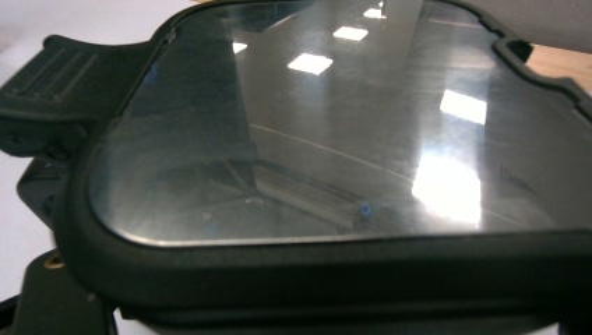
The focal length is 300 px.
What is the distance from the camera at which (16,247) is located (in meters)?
0.142

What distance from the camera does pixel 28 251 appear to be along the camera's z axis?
140 mm

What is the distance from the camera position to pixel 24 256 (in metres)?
0.139

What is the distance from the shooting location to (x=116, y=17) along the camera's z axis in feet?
0.930
